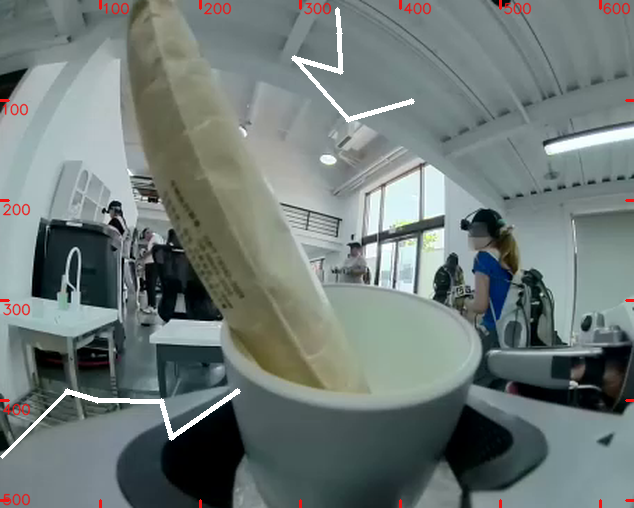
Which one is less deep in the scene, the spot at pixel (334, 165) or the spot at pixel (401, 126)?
the spot at pixel (401, 126)
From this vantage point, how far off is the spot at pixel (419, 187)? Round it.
5.2 m
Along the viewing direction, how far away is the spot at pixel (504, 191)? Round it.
2.6 m
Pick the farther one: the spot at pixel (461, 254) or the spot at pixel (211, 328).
the spot at pixel (461, 254)
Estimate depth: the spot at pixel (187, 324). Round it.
1.1 m
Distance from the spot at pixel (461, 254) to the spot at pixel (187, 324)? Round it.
4.3 m
